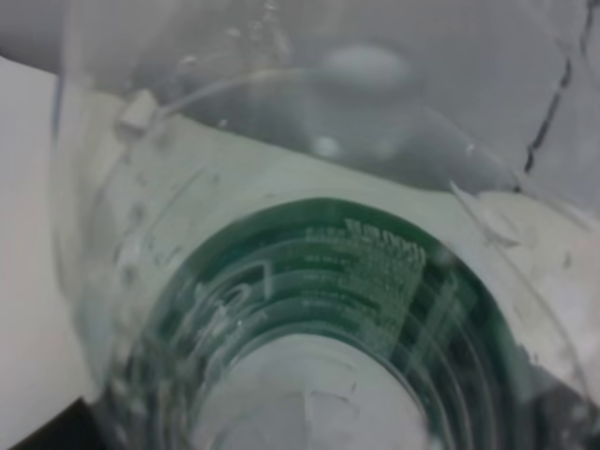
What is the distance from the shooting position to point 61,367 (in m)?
0.217

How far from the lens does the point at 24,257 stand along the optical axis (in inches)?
10.16

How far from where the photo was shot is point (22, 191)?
0.951 feet

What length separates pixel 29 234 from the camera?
26.9 cm

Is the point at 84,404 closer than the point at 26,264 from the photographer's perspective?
Yes

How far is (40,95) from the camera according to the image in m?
0.352

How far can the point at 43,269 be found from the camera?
10.00 inches

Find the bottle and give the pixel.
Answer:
(309, 280)

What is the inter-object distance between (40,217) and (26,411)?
4.23 inches

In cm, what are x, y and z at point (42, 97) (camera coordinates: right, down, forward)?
(-15.7, -8.1, 35.2)

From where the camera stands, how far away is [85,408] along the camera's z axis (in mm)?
85

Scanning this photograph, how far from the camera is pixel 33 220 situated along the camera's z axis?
27.6cm

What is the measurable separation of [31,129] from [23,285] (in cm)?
12.1

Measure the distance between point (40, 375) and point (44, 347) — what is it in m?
0.013

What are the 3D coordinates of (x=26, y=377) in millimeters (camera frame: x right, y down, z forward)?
(-101, 55, 212)

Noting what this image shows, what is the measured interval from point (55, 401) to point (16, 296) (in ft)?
0.190
